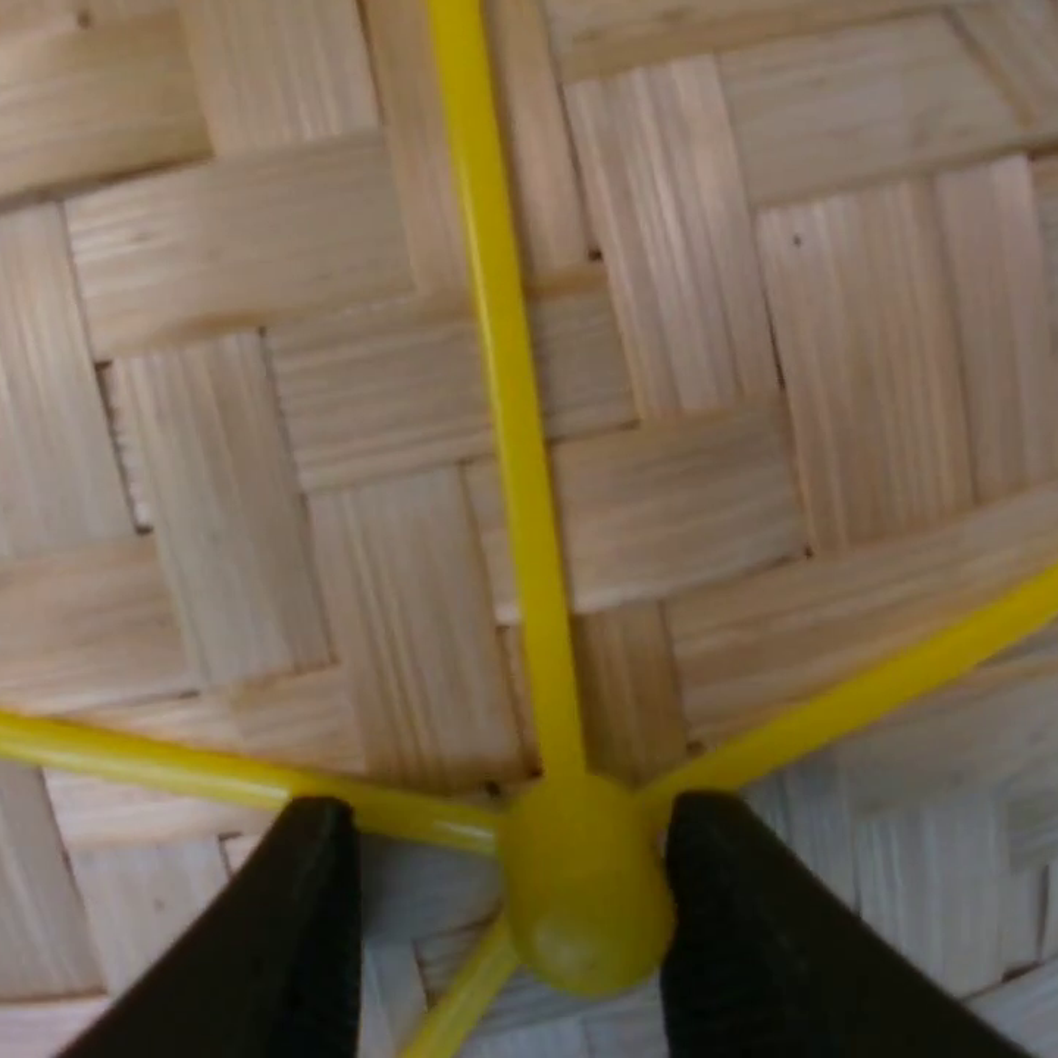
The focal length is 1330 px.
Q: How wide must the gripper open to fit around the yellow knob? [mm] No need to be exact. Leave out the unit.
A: 14
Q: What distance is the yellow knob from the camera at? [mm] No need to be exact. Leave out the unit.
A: 112
